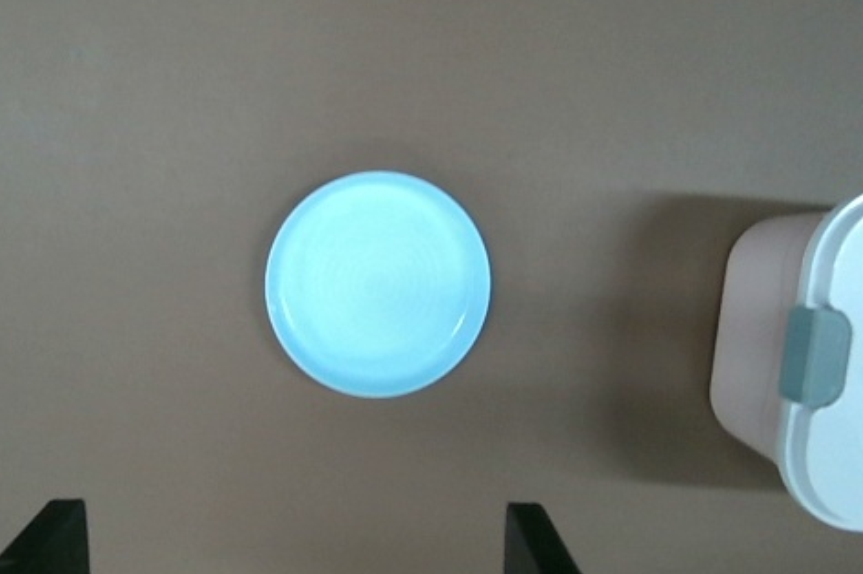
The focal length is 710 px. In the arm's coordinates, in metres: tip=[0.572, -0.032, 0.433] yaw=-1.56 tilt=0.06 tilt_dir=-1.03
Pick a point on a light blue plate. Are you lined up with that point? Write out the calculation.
Light blue plate: pixel (377, 271)
Where the gripper would land: (301, 320)
Offset right in the image ≈ 0.065 m
Offset up in the image ≈ 0.039 m
Image right, in the arm's axes = (cos(yaw), sin(yaw)) = (cos(-1.56), sin(-1.56)) = (0.011, -1.000)
Image up, in the arm's axes = (-sin(yaw), cos(yaw)) = (1.000, 0.011)
Move = offset right · image right + offset up · image up = 0.065 · (0.011, -1.000) + 0.039 · (1.000, 0.011) = (0.040, -0.065) m
Target = tip + move = (0.572, -0.032) + (0.040, -0.065) = (0.612, -0.097) m
Length of the move = √(0.040² + (-0.065)²) = 0.076 m
Lined up (within 0.02 m)? 0.076 ≥ 0.02, so no
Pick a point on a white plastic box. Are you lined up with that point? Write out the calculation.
White plastic box: pixel (816, 368)
Where the gripper would land: (301, 320)
Offset right in the image ≈ 0.338 m
Offset up in the image ≈ -0.024 m
Image right, in the arm's axes = (cos(yaw), sin(yaw)) = (cos(-1.56), sin(-1.56)) = (0.011, -1.000)
Image up, in the arm's axes = (-sin(yaw), cos(yaw)) = (1.000, 0.011)
Move = offset right · image right + offset up · image up = 0.338 · (0.011, -1.000) + (-0.024) · (1.000, 0.011) = (-0.020, -0.338) m
Target = tip + move = (0.572, -0.032) + (-0.020, -0.338) = (0.552, -0.370) m
Length of the move = √((-0.020)² + (-0.338)²) = 0.339 m
Lined up (within 0.02 m)? 0.339 ≥ 0.02, so no
